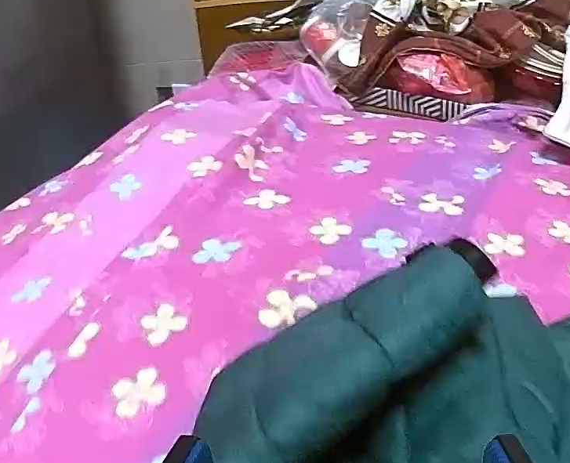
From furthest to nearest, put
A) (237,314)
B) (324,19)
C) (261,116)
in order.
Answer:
(324,19)
(261,116)
(237,314)

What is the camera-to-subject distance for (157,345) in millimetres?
334

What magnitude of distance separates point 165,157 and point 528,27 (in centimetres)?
60.2

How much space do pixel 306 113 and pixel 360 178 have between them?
0.22 m

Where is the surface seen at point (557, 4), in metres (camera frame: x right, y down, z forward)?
(0.456, -0.431, 0.693)

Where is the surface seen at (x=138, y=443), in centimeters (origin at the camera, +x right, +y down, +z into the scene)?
(-9.3, 12.5, 26.4)

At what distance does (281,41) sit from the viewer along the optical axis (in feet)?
2.92

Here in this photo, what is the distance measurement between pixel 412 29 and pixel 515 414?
74.9cm

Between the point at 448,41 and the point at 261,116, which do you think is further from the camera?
the point at 448,41

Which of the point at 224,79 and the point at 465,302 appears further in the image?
the point at 224,79

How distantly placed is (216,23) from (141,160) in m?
0.83

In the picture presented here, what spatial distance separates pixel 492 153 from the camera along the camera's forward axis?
544 mm

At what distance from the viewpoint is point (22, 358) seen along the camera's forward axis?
1.115 feet

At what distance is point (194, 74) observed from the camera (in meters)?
1.41

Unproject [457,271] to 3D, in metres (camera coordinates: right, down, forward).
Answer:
(0.064, 0.014, 0.172)

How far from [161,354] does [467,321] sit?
0.748ft

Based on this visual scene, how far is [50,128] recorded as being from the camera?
115.2 centimetres

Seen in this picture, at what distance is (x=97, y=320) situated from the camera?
36.4 cm

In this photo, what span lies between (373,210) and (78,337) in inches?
11.30

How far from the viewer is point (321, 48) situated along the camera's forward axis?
2.790 ft

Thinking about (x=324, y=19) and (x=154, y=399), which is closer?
(x=154, y=399)

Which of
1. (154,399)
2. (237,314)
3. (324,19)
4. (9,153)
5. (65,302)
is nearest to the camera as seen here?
(154,399)

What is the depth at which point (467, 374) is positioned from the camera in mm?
179
